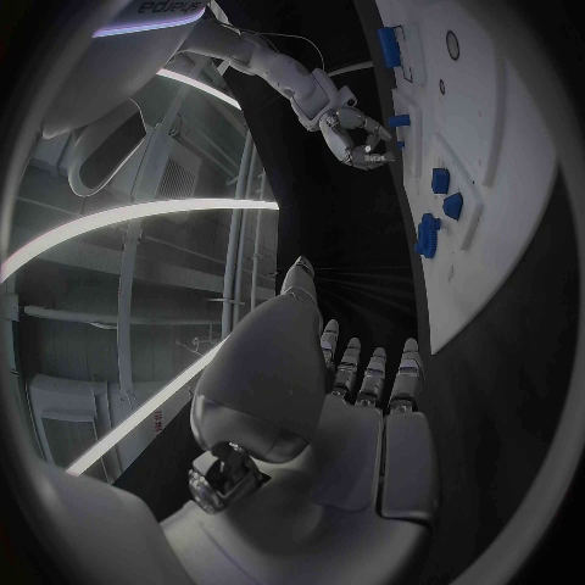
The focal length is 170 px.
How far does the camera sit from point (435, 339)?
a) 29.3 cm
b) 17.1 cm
b) 17.1 cm
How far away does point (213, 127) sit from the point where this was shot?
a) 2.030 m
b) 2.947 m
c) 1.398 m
a) 2.030 m
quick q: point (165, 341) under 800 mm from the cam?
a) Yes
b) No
b) No
